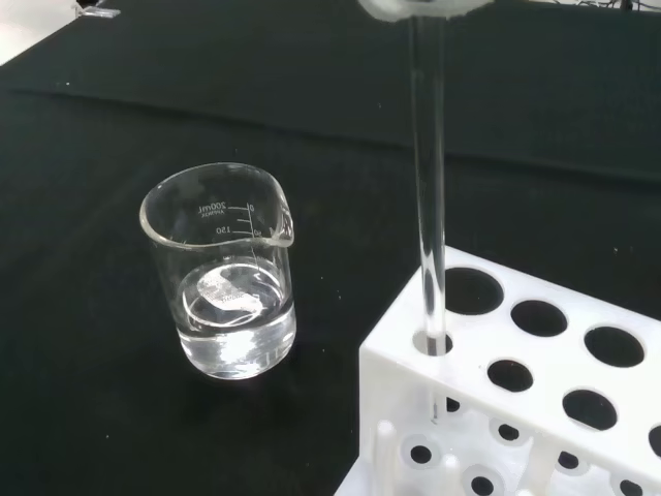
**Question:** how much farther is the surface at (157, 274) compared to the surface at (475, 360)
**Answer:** approximately 17.2cm

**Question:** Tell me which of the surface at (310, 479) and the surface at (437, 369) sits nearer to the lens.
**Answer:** the surface at (437, 369)

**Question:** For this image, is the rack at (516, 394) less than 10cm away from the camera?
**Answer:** no

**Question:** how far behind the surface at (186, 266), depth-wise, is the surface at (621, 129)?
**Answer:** approximately 22.5cm

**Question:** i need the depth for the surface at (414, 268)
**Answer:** approximately 40.2cm

